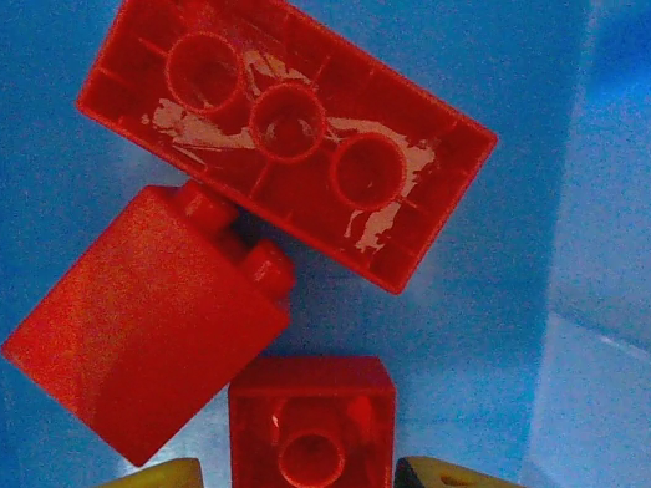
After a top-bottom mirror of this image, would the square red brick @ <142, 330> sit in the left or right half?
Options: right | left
left
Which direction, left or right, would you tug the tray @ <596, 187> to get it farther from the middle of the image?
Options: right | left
right
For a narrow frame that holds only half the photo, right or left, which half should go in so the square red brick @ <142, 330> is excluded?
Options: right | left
right
